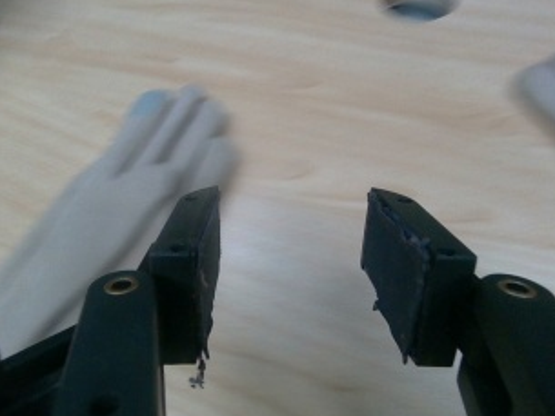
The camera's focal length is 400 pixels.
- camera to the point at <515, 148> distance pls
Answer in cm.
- 21 cm
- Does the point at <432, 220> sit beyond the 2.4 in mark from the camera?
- Yes
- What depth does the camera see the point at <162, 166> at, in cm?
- 19 cm
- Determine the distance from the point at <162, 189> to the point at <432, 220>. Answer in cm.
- 13 cm
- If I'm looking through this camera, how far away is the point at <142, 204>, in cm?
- 18 cm
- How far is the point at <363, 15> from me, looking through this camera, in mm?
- 274 mm
